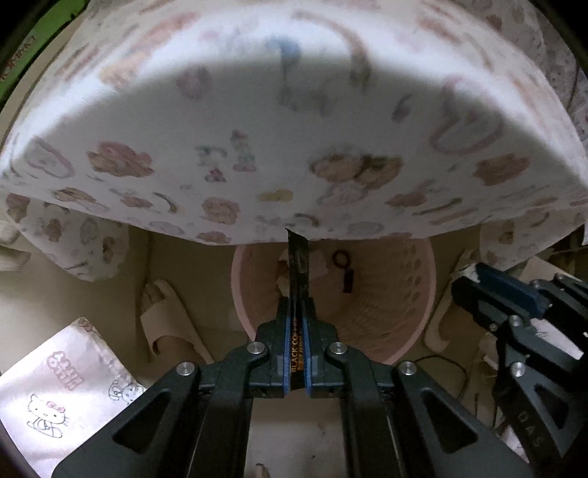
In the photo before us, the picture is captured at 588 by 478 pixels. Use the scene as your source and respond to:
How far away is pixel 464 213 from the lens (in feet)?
0.425

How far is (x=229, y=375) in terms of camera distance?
0.064m

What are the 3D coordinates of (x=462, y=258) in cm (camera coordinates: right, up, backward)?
(43.6, -3.3, -45.6)

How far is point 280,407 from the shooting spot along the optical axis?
41.7cm

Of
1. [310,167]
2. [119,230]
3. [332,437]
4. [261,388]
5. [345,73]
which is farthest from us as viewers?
[332,437]

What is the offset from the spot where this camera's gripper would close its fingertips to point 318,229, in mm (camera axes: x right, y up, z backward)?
(21, 47, -47)

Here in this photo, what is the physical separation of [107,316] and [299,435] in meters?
0.500

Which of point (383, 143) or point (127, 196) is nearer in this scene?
point (383, 143)

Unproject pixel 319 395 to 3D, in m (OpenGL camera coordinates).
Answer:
(0.009, -0.052, -0.066)

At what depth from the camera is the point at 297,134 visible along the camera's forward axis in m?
0.066

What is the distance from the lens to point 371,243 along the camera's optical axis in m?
0.395

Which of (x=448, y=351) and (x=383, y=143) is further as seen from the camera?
(x=448, y=351)

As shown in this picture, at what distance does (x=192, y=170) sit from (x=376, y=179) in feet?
0.264

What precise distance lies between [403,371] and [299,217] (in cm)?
11.2

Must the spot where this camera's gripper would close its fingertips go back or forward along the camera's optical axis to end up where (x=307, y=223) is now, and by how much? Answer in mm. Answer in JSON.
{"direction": "forward", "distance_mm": 31}

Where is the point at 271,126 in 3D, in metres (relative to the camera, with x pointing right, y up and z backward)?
(-0.006, 0.036, -0.062)

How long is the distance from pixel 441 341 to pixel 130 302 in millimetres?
712

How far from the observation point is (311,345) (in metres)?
0.083

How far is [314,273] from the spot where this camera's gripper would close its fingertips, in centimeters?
31.2

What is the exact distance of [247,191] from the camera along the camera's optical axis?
109 millimetres

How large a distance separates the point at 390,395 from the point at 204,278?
448mm

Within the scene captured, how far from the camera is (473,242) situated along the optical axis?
0.470 meters

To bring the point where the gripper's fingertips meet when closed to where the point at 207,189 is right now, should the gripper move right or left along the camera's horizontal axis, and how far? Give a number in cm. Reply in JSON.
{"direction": "left", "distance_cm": 4.2}

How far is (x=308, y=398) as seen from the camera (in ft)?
1.384

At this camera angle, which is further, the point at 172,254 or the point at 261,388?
the point at 172,254

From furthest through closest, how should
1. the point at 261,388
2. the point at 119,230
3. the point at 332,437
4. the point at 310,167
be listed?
the point at 332,437 > the point at 119,230 > the point at 310,167 > the point at 261,388

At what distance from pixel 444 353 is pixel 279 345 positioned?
576mm
